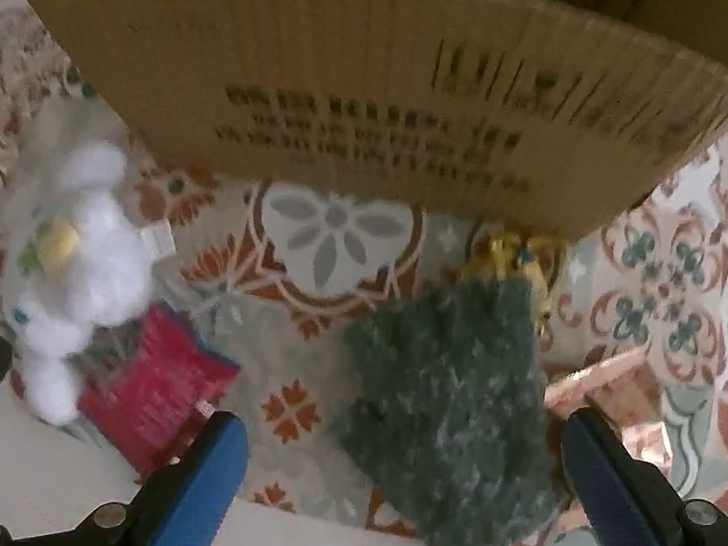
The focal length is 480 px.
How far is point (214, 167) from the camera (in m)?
0.229
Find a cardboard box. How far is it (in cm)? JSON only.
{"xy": [432, 0], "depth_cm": 9.7}
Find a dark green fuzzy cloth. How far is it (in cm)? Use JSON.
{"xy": [445, 430], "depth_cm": 19.4}
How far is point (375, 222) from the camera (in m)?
0.243
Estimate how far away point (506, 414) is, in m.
0.201
